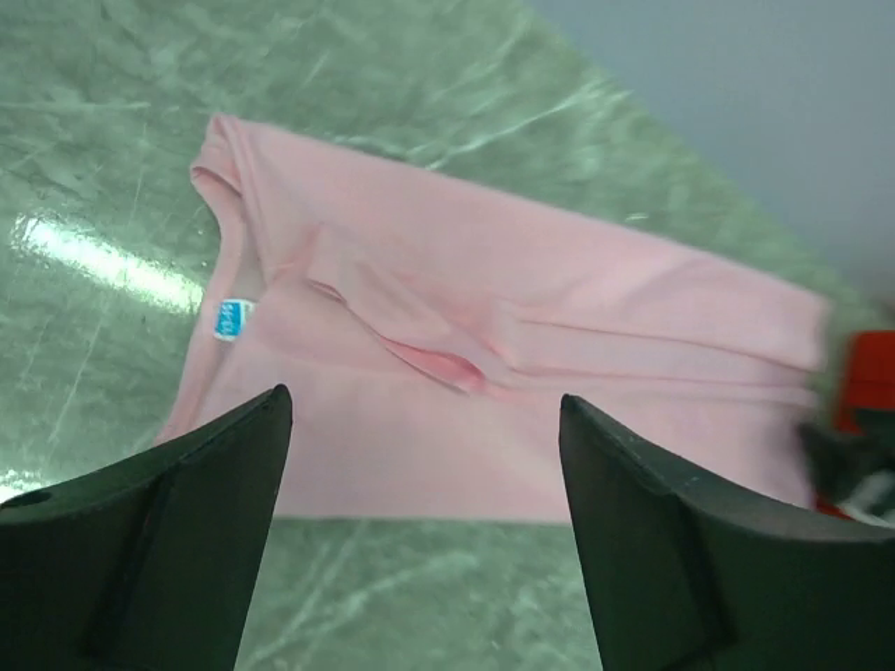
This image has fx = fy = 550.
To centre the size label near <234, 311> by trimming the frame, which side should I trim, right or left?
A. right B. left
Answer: A.
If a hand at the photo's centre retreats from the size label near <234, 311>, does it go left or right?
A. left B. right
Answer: B.
